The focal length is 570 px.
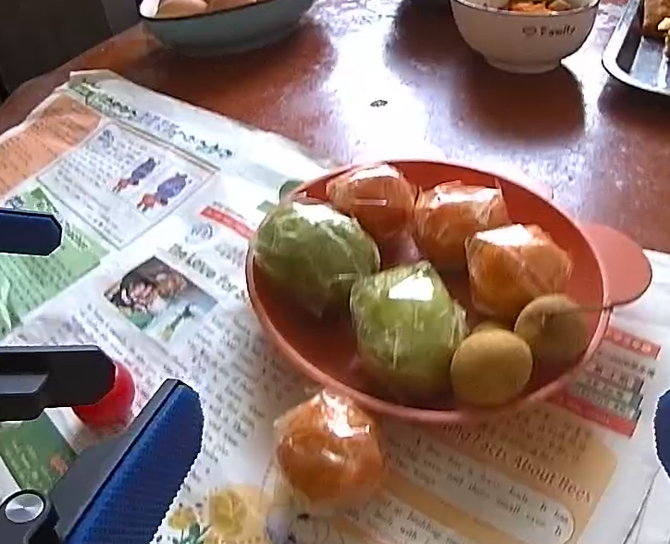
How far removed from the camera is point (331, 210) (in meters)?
0.237

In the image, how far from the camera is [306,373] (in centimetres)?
20.1

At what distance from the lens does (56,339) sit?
0.858 ft

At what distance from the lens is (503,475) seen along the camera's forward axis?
0.186 m

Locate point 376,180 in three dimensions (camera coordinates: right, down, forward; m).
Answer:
(0.018, -0.040, 0.249)

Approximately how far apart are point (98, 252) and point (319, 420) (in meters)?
0.194

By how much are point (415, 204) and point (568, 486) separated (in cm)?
14.0

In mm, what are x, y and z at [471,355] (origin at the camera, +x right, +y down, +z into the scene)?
(44, 28, 180)

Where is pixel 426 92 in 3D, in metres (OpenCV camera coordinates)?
(0.063, -0.127, 0.384)

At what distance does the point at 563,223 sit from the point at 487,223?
37 mm

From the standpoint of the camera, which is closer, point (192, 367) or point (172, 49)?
point (192, 367)

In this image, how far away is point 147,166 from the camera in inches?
14.21

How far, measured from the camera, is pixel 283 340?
21.5 cm

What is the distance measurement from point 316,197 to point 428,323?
0.361ft

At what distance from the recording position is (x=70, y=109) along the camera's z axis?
0.446 metres

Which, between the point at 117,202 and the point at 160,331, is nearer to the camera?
the point at 160,331

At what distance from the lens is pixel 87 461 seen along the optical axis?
8.9 cm

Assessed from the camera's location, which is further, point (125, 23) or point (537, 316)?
point (125, 23)

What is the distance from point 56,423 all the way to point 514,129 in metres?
0.306

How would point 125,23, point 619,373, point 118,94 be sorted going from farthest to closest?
1. point 125,23
2. point 118,94
3. point 619,373

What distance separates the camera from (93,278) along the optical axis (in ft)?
0.960

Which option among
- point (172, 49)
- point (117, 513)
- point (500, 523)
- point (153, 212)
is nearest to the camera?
point (117, 513)

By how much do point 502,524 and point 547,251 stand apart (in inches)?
4.01
